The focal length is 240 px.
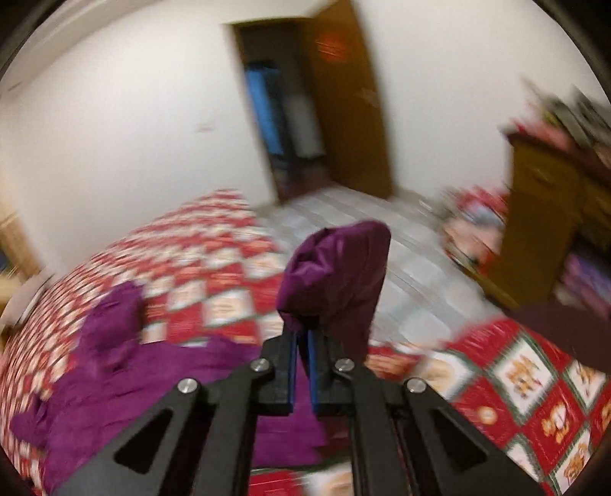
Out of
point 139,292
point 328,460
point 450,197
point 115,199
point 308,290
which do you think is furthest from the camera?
point 115,199

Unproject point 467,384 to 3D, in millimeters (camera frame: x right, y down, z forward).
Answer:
(194, 142, 186)

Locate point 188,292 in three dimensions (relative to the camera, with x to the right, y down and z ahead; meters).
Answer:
(-0.261, 0.076, 0.512)

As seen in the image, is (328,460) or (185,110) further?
(185,110)

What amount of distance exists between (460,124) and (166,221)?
1.868 m

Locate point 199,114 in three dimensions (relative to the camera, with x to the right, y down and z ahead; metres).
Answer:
(-0.895, -1.338, 1.703)

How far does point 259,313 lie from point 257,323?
0.024 metres

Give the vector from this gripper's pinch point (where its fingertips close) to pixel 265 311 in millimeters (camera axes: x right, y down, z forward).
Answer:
(-59, 54, 276)

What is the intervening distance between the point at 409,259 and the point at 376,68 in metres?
1.600

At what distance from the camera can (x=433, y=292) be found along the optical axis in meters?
1.083

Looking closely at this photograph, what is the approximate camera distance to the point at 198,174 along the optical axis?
196.8 centimetres

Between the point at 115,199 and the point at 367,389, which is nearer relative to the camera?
the point at 367,389

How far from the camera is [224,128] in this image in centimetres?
186.8

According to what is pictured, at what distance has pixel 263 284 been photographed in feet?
1.540

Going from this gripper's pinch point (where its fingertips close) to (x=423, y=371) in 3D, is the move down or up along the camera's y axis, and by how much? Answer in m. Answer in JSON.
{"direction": "down", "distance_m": 0.095}

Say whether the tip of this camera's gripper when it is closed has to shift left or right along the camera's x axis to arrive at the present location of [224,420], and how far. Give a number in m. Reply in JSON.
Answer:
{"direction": "left", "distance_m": 0.022}

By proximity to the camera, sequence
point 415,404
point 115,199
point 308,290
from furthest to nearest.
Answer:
point 115,199 > point 308,290 > point 415,404

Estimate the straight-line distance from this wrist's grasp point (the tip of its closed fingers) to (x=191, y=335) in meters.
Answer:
0.345

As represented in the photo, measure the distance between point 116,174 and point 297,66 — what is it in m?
2.473

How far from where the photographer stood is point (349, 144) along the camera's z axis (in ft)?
7.144

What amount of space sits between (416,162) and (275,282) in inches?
69.46

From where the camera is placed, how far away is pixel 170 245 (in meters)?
0.794

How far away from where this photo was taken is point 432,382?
0.208 meters

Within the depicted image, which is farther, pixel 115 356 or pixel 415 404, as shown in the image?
pixel 115 356

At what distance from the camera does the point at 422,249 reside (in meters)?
1.370

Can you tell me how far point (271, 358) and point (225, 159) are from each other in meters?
2.273

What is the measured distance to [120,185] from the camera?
5.408 ft
